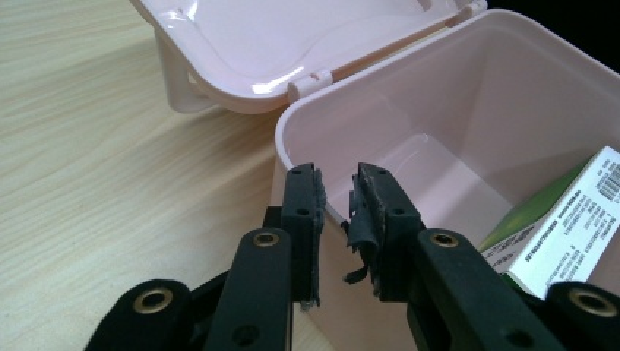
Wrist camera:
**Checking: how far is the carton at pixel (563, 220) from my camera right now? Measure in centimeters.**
Maybe 16.6cm.

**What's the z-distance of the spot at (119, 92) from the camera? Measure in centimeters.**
I'd say 27.6cm.

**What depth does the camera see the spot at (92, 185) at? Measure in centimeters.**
About 22.7cm from the camera.

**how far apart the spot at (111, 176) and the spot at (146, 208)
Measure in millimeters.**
Approximately 39mm.

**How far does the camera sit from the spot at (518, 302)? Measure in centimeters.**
Somewhere near 5.4cm.

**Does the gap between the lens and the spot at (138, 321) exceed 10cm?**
no

